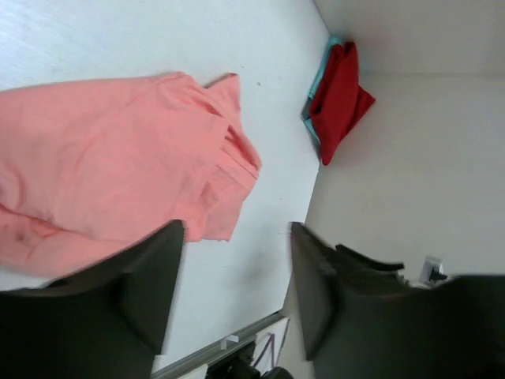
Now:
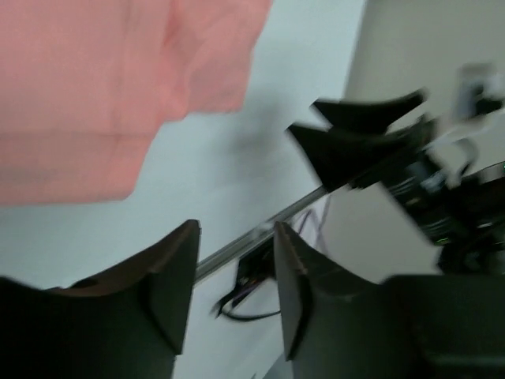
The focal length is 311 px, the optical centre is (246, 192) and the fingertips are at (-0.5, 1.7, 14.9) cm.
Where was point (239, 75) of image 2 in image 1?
[232, 217]
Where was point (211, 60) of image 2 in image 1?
[218, 208]
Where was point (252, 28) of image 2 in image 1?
[245, 191]
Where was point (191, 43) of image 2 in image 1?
[211, 199]
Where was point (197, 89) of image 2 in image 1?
[208, 224]
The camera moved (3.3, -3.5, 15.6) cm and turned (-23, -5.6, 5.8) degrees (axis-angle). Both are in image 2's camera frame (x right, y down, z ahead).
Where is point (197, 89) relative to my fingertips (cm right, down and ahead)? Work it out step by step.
In image 1: (208, 224)
Lens distortion: small
Without the rotation = (208, 224) rotated by (23, 5.6, -5.8) degrees = (235, 99)
Parallax in x = 235 - 197 = 38 px
Pixels from centre = 235 - 246 = -11 px
Depth = (focal length * move right - pixels from centre * move ahead) / parallax = (311 * 3.3 - (-11) * 15.6) / 38 = (1026.3 - (-171.6)) / 38 = 1197.9 / 38 = 31.5 cm
Right of the camera = (x - centre x) * depth / focal length = (197 - 246) * 31.5 / 311 = -5.0 cm
Down from the camera = (y - centre y) * depth / focal length = (89 - 192) * 31.5 / 311 = -10.4 cm
Offset = (right, down, depth) - fingertips = (-5.0, -10.4, 31.5) - (-0.5, 1.7, 14.9) = (-4.5, -12.1, 16.6) cm
Between the fingers? no
